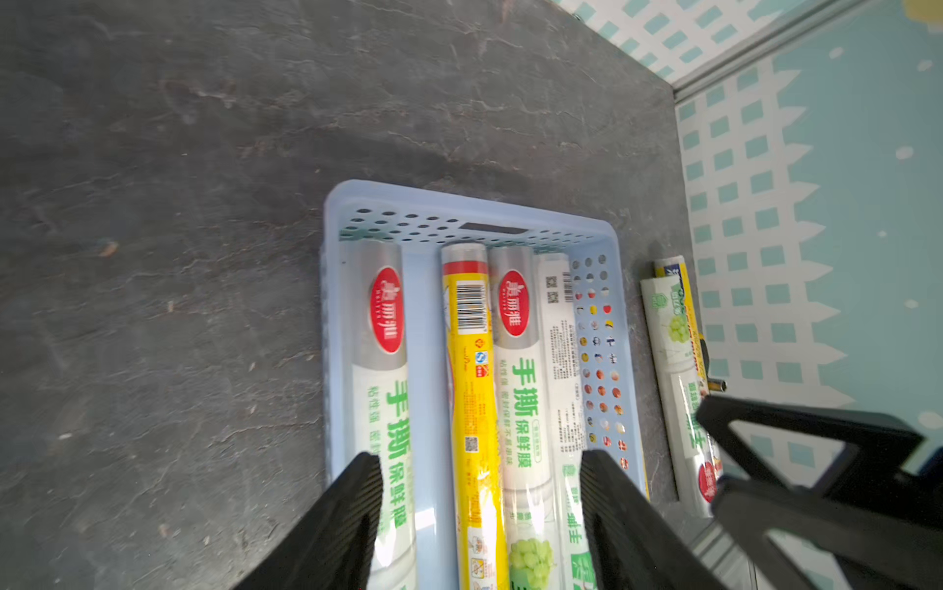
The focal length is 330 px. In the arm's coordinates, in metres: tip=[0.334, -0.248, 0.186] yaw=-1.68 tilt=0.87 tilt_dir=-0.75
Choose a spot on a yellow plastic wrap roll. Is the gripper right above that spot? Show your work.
Yellow plastic wrap roll: pixel (476, 453)
Going straight down, the gripper lands at: (354, 413)
Offset right in the image ≈ 0.096 m
Offset up in the image ≈ -0.039 m
Image right, in the arm's axes = (cos(yaw), sin(yaw)) = (cos(-1.68), sin(-1.68)) = (-0.109, -0.994)
Image up, in the arm's axes = (-sin(yaw), cos(yaw)) = (0.994, -0.109)
Move = offset right × image right + offset up × image up = 0.096 × (-0.109, -0.994) + (-0.039) × (0.994, -0.109) = (-0.049, -0.091) m
Target = tip + move = (0.334, -0.248) + (-0.049, -0.091) = (0.285, -0.339) m
Distance to move = √((-0.049)² + (-0.091)²) = 0.103 m
Lined up (within 0.02 m)? 0.103 ≥ 0.02, so no
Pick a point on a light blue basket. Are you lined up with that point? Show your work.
Light blue basket: pixel (417, 218)
Going straight down, the gripper lands at: (354, 413)
Offset right in the image ≈ 0.026 m
Offset up in the image ≈ 0.112 m
Image right, in the arm's axes = (cos(yaw), sin(yaw)) = (cos(-1.68), sin(-1.68)) = (-0.109, -0.994)
Image up, in the arm's axes = (-sin(yaw), cos(yaw)) = (0.994, -0.109)
Move = offset right × image right + offset up × image up = 0.026 × (-0.109, -0.994) + 0.112 × (0.994, -0.109) = (0.108, -0.038) m
Target = tip + move = (0.334, -0.248) + (0.108, -0.038) = (0.442, -0.286) m
Distance to move = √(0.108² + (-0.038)²) = 0.114 m
Lined up (within 0.02 m)? 0.114 ≥ 0.02, so no
